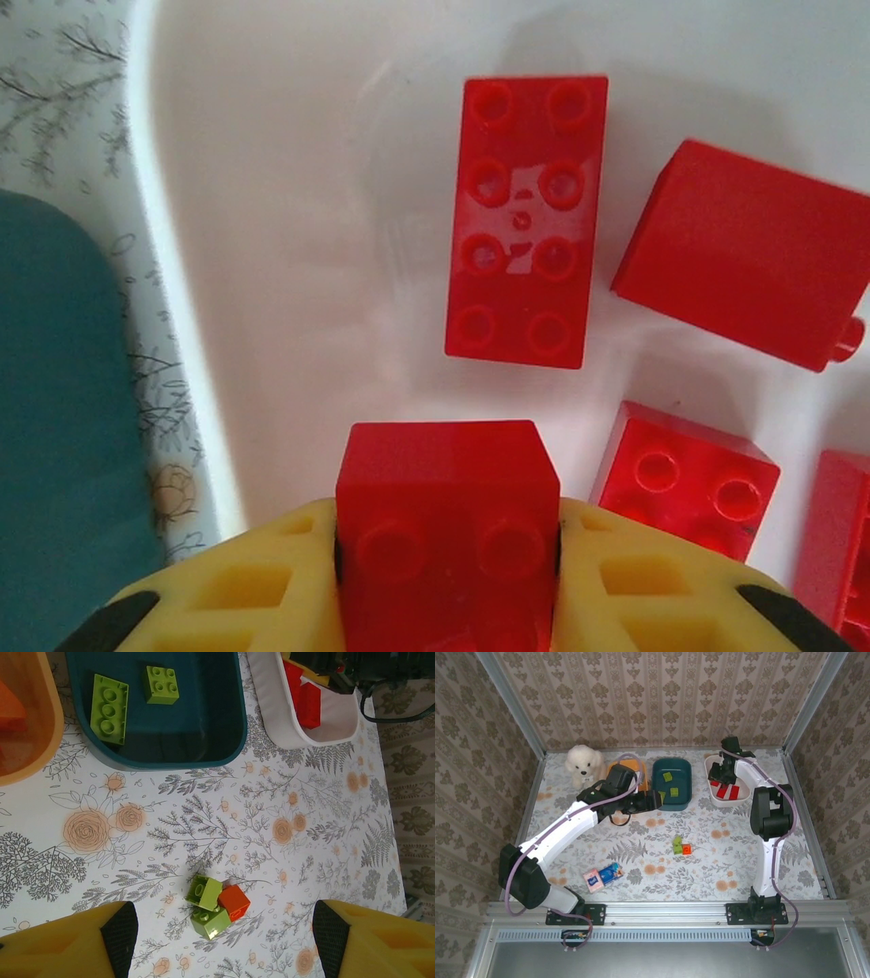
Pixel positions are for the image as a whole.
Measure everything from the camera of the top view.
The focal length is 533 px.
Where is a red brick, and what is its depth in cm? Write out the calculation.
Pixel: (449, 495)
Edges: (337, 537), (559, 537)
Span in the image = 559 - 337 = 222 px
Real span ≈ 3.2 cm
Distance from the camera = focal length × real span / span in the image = 533 × 3.2 / 222 = 7.7 cm
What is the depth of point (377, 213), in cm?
14.0
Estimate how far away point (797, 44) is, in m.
0.12
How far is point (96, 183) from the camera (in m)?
0.17
